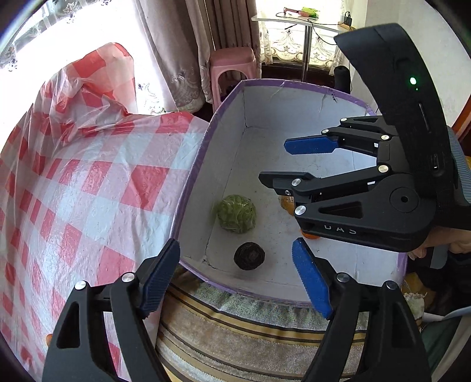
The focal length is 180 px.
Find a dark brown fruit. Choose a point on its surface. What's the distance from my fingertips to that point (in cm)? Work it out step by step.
Where the fingertips would meet: at (236, 242), depth ≈ 13.1 cm
Dark brown fruit: at (249, 256), depth ≈ 23.4 cm
Ahead = object depth - fingertip depth = 23.4 - 13.1 = 10.3 cm
Right of the fingertips ≈ 1.7 cm
Down from the fingertips ≈ 4.7 cm
Distance = √(ahead² + right² + down²) = √(10.3² + 1.7² + 4.7²) = 11.4 cm
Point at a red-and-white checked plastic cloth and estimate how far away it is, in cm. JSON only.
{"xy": [88, 182], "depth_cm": 21.4}
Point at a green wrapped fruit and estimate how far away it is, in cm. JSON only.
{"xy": [236, 214], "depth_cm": 25.4}
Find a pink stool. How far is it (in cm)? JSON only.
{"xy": [232, 63], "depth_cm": 84.5}
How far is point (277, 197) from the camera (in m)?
0.292
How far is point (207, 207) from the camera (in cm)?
24.7
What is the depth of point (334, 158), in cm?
31.4
